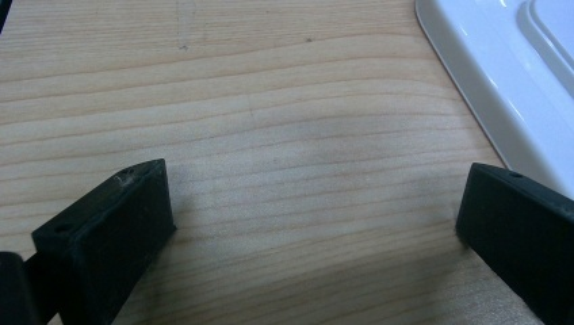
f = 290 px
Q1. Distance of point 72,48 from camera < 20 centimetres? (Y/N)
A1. Y

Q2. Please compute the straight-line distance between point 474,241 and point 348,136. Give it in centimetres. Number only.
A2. 5.2

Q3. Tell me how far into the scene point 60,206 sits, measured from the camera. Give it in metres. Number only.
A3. 0.098

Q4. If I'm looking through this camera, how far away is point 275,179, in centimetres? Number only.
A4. 10.2

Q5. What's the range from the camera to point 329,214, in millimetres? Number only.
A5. 97

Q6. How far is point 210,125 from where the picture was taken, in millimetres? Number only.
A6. 112

